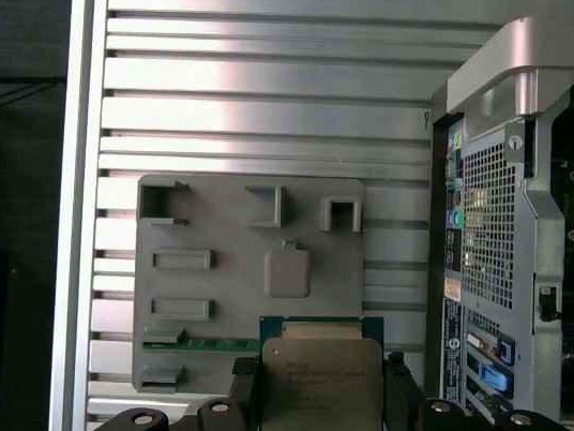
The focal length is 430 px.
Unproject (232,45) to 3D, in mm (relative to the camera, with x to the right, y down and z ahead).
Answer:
(-54, -169, 421)

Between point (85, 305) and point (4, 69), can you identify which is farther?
point (4, 69)

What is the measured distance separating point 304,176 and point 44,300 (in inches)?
46.18

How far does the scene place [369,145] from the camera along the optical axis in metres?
0.415

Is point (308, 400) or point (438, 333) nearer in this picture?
point (308, 400)

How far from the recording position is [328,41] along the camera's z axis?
1.372 ft

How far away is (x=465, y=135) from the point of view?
354mm

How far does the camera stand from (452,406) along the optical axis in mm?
113

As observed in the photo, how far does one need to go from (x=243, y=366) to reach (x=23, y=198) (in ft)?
4.574

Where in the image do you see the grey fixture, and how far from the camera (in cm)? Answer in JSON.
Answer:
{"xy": [251, 279], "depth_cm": 40.9}

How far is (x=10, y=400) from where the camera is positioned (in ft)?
4.165

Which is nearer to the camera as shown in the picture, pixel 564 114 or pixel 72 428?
pixel 564 114

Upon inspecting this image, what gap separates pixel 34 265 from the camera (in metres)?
1.283

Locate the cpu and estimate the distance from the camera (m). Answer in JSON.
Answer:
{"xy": [320, 391], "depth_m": 0.150}

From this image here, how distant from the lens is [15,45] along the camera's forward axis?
1.314m

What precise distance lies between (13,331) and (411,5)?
4.551 ft

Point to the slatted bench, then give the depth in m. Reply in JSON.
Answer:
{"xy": [276, 75], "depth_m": 0.419}

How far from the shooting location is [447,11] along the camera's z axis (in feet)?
1.361

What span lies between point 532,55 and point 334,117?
0.654 feet

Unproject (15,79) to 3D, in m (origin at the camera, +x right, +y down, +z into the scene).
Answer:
(-0.711, -0.355, 1.110)
